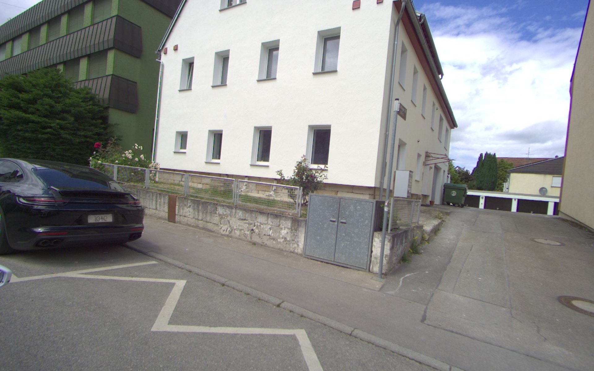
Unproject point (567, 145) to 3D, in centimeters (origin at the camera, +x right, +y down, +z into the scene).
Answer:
(1278, -220, 1450)

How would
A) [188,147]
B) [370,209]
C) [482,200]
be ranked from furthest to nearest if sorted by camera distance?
[482,200] → [188,147] → [370,209]

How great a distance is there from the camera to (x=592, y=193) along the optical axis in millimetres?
10391

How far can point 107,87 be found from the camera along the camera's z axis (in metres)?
15.2

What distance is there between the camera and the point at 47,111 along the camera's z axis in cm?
1283

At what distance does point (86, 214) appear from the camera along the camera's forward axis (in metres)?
4.23

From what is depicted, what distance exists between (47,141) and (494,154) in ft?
168

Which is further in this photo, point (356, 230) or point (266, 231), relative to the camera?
point (266, 231)

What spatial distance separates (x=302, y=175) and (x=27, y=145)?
12.7 metres

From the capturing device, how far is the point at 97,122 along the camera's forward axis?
562 inches

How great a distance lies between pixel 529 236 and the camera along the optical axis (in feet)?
29.2

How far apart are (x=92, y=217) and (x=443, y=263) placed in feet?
20.8

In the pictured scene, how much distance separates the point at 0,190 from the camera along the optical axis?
453 cm

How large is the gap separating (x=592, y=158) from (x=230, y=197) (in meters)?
12.5

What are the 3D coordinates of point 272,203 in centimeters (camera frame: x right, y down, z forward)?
(-69, 24, 803)

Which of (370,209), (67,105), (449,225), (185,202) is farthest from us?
(67,105)

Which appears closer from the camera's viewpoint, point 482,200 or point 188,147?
point 188,147

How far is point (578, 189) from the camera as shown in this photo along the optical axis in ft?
39.4

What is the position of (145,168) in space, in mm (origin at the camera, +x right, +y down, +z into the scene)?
(-5539, -883, 11062)

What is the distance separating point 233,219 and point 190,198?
1.59m

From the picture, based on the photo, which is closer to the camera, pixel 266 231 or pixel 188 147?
pixel 266 231

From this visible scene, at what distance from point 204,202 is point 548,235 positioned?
1018cm

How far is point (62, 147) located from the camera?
13.3 m
